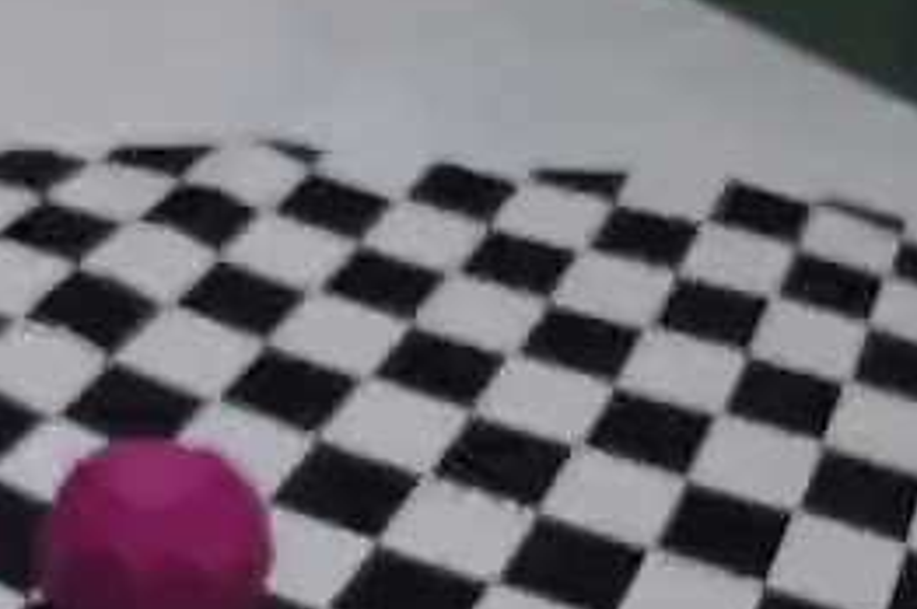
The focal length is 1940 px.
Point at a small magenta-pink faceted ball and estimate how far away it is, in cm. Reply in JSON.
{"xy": [159, 530], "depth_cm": 26.2}
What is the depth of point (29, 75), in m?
0.431
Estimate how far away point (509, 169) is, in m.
0.400
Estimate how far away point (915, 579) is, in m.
0.296
